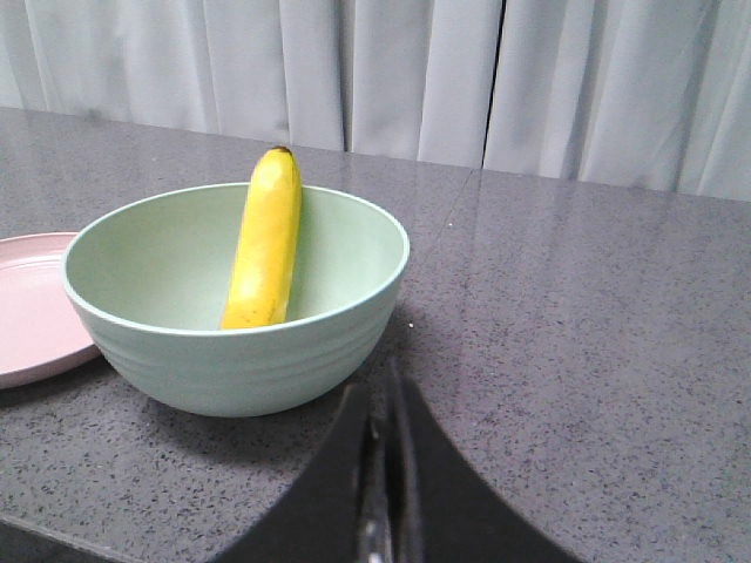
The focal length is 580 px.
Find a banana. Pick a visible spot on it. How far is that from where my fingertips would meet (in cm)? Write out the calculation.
Where the fingertips would meet: at (386, 426), depth: about 11.7 cm
Banana: at (266, 243), depth: about 38.1 cm
Forward = object depth - fingertip depth = 38.1 - 11.7 = 26.4 cm
Right of the fingertips: about -7.2 cm
Down from the fingertips: about -4.8 cm
Distance = sqrt(forward^2 + right^2 + down^2) = sqrt(26.4^2 + (-7.2)^2 + (-4.8)^2) = 27.8 cm
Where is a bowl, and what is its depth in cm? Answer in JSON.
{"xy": [147, 270], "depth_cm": 39.2}
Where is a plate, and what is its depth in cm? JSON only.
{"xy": [45, 340], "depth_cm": 40.6}
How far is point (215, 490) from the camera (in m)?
0.30
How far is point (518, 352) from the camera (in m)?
0.42
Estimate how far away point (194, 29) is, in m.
0.81
